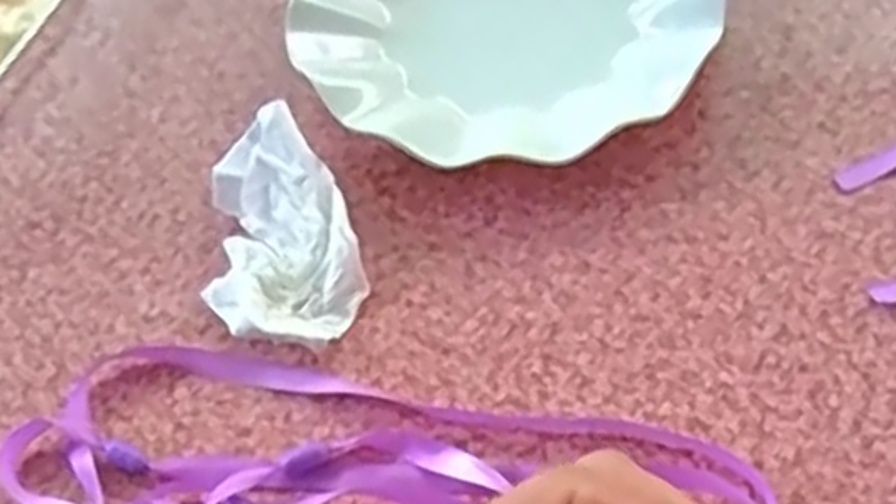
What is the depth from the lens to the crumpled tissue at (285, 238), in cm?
44.7
